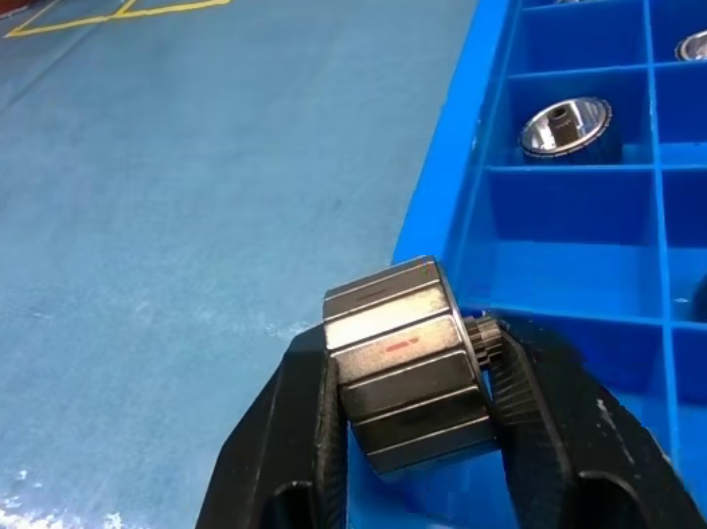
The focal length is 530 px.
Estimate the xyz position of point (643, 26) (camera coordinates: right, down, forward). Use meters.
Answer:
(0.115, -0.095, 0.205)

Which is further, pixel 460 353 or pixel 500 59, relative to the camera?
pixel 500 59

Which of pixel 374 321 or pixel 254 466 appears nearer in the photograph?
pixel 254 466

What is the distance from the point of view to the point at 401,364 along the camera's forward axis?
0.272 feet

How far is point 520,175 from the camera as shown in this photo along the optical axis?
0.586 ft

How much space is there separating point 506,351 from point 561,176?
4.34 inches

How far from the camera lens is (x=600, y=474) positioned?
0.199 ft

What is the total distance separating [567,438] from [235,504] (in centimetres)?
4.1

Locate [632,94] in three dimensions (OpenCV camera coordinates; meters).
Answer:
(0.105, -0.064, 0.195)

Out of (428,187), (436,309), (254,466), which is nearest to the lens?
(254,466)

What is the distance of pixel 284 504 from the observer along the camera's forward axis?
0.208ft

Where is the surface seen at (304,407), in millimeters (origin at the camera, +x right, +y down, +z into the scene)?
(-7, 19, 72)

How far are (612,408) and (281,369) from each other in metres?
0.046

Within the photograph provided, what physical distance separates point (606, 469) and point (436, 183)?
4.14 inches

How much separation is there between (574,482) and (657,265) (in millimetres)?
114

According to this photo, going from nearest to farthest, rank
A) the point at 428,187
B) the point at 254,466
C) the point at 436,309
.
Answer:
1. the point at 254,466
2. the point at 436,309
3. the point at 428,187

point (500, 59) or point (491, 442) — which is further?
point (500, 59)

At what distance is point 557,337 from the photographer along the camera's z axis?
0.081m

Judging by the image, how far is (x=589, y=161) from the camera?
19.0cm

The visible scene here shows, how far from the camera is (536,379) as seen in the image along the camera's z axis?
73 mm

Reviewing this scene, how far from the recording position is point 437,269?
96 millimetres

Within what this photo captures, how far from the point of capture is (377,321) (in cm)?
8.8

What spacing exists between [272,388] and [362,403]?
0.050 ft
